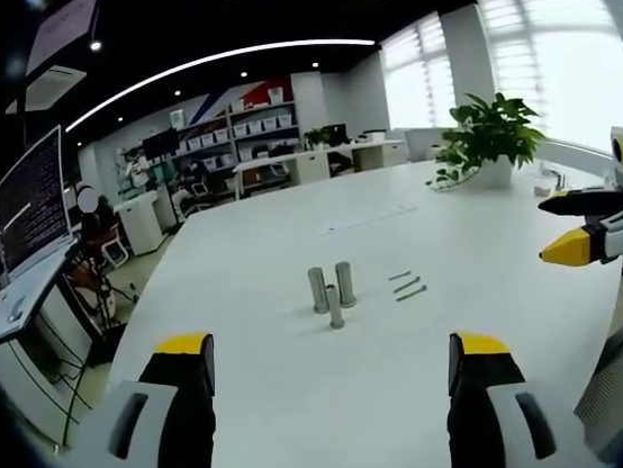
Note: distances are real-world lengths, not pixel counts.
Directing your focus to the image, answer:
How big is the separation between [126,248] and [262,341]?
3.772m

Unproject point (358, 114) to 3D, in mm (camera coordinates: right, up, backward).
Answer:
(1134, 2997, -5338)

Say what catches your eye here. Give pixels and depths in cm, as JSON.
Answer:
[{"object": "metal pins", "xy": [332, 291], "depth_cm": 27.3}]

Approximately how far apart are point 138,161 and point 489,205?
5.104m

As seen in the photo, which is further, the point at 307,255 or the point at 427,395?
the point at 307,255

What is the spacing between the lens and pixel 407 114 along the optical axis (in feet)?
11.853

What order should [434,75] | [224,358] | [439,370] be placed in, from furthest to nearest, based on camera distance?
[434,75] → [224,358] → [439,370]

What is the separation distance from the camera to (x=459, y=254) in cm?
37.4

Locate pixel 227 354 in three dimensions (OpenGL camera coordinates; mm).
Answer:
(-111, -157, -268)

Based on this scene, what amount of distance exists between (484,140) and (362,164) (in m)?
3.555

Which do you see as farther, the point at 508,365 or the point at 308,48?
the point at 308,48

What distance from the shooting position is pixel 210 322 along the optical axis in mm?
332

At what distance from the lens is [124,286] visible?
2.119 metres

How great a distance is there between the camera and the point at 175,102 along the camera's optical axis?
4366 millimetres

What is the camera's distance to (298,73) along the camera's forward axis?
15.930ft

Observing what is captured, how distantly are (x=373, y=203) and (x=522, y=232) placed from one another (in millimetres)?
448

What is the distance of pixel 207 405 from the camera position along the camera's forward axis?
68mm

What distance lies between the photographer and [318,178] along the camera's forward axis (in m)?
3.150
